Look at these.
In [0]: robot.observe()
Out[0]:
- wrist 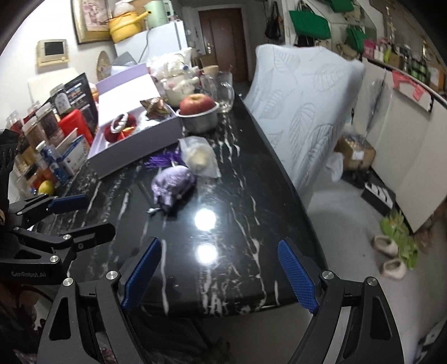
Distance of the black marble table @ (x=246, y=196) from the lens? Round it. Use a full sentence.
Along the camera's viewing axis, the black marble table @ (x=246, y=196) is 24 centimetres out.
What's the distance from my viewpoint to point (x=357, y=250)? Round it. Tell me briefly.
Along the camera's viewing axis, point (x=357, y=250) is 77 centimetres out.
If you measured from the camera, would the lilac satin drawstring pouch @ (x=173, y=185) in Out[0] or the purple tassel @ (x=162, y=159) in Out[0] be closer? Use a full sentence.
Checking the lilac satin drawstring pouch @ (x=173, y=185) in Out[0] against the purple tassel @ (x=162, y=159) in Out[0], the one with less depth is the lilac satin drawstring pouch.
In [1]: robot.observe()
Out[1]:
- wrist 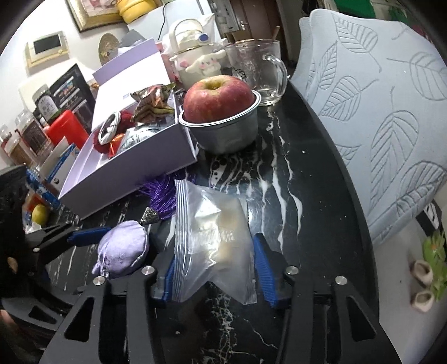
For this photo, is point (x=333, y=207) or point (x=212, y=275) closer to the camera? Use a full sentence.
Of point (x=333, y=207) and point (x=212, y=275), the one in front from the camera's view is point (x=212, y=275).
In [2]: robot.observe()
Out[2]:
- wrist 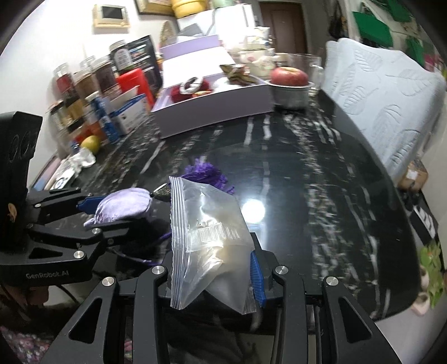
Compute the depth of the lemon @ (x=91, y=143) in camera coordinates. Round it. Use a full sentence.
The distance between the lens and the lemon @ (x=91, y=143) is 33 centimetres.
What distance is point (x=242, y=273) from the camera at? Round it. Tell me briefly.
The depth of point (x=242, y=273) is 9 centimetres.
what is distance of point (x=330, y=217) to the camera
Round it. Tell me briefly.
Point (x=330, y=217) appears at a camera distance of 14 centimetres.
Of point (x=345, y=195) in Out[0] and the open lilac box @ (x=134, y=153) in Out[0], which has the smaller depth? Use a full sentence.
Measured from the camera, the closer of point (x=345, y=195) in Out[0] and the open lilac box @ (x=134, y=153) in Out[0] is the open lilac box @ (x=134, y=153) in Out[0].
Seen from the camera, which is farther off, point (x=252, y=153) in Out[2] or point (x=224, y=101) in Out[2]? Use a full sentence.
Between point (x=252, y=153) in Out[2] and point (x=224, y=101) in Out[2], the greater distance from the camera belongs to point (x=224, y=101) in Out[2].
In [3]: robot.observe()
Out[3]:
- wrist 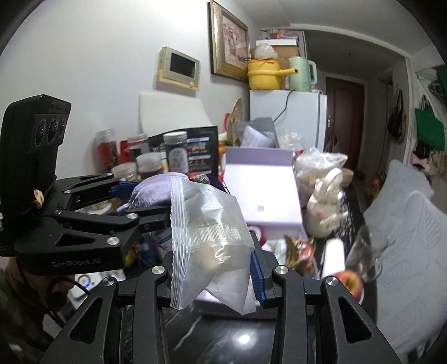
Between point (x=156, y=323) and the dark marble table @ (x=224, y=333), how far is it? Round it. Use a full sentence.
The direct distance between the dark marble table @ (x=224, y=333) and point (x=156, y=323) works out to 27 centimetres.
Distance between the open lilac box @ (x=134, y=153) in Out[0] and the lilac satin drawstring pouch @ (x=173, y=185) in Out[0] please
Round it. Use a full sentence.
The distance from the open lilac box @ (x=134, y=153) in Out[0] to the lilac satin drawstring pouch @ (x=173, y=185) in Out[0] is 18 centimetres.
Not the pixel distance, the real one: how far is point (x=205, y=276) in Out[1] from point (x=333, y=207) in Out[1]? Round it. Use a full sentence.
Going straight from point (x=205, y=276) in Out[1] to point (x=333, y=207) in Out[1] covers 12 centimetres.
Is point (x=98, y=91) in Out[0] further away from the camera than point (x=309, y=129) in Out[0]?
yes
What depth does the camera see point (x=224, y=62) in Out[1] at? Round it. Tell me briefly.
Point (x=224, y=62) in Out[1] sits 31 centimetres from the camera.
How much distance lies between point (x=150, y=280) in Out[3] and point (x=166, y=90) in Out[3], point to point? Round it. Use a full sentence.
The distance of point (x=150, y=280) in Out[3] from point (x=166, y=90) in Out[3] is about 67 centimetres.
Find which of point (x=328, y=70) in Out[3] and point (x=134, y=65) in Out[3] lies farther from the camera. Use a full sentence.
Between point (x=328, y=70) in Out[3] and point (x=134, y=65) in Out[3], the one lying at greater depth is point (x=328, y=70) in Out[3].
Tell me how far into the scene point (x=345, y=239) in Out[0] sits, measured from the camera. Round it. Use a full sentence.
The z-distance from the camera to point (x=345, y=239) in Out[0] is 84 centimetres.
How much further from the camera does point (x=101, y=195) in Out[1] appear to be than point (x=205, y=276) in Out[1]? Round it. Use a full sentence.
Subtracting the depth of point (x=205, y=276) in Out[1] from that of point (x=101, y=195) in Out[1] gives 10 centimetres.
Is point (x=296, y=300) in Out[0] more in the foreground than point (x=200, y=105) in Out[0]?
yes
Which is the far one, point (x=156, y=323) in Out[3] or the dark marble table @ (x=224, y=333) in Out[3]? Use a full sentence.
Between point (x=156, y=323) in Out[3] and the dark marble table @ (x=224, y=333) in Out[3], the one lying at greater depth is the dark marble table @ (x=224, y=333) in Out[3].
